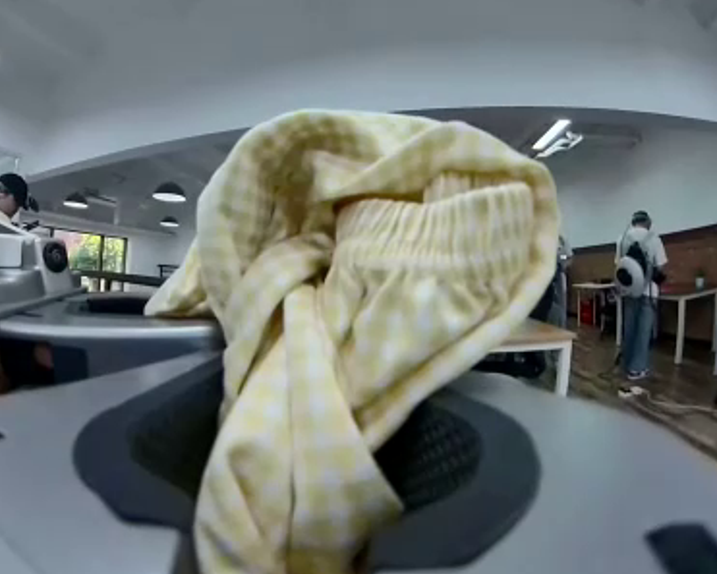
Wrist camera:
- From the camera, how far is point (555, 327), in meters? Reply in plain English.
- Estimated at 1.65 meters.
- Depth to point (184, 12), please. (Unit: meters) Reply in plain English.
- Estimated at 1.54 meters.
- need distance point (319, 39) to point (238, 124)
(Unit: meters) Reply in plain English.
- About 0.82 meters.
